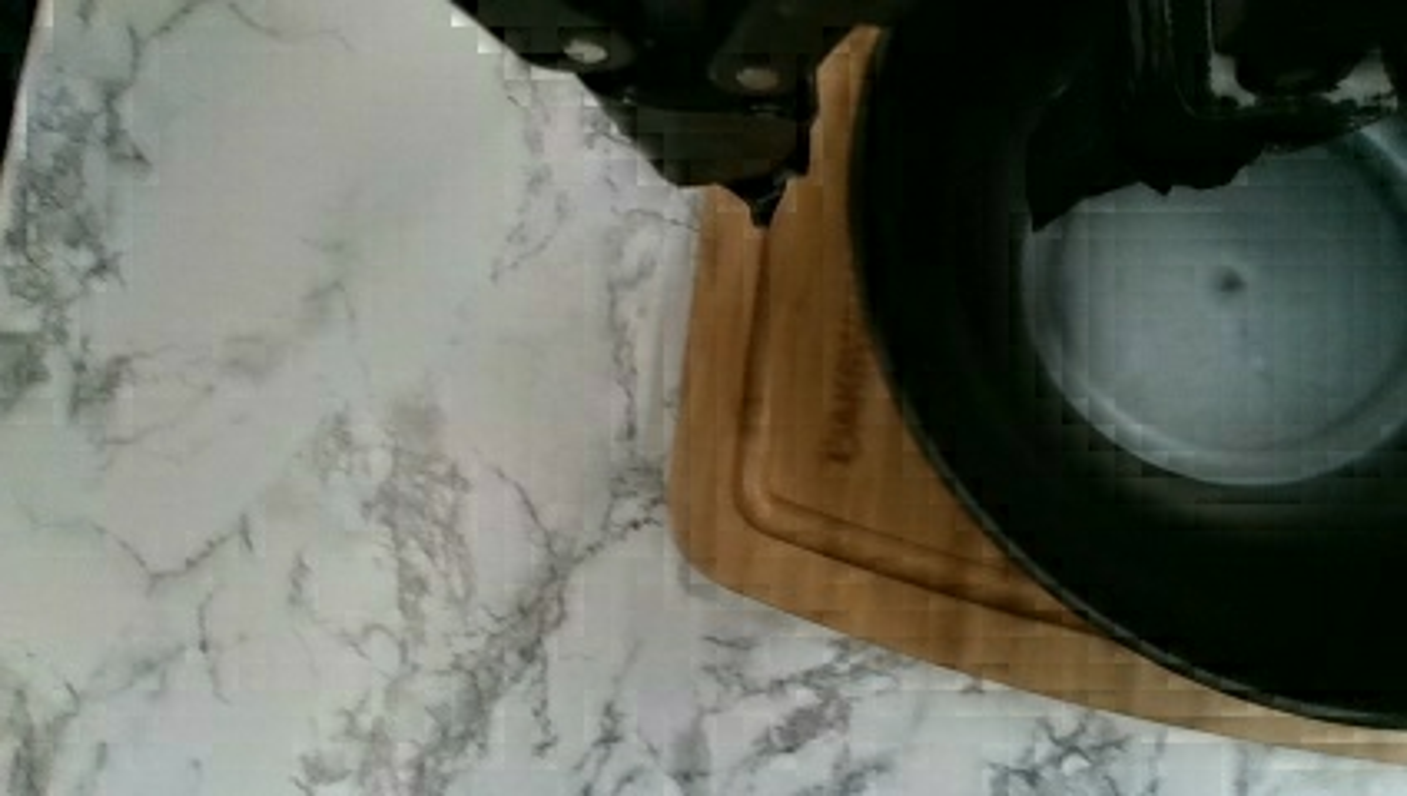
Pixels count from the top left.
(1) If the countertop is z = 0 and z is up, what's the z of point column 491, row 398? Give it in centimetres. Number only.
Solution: 0.0
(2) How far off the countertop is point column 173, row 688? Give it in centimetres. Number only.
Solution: 0.0
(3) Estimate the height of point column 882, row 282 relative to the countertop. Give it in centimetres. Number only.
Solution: 6.5
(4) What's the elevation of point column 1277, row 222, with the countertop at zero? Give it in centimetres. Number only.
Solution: 1.5
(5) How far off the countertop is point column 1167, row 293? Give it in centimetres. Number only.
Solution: 1.6
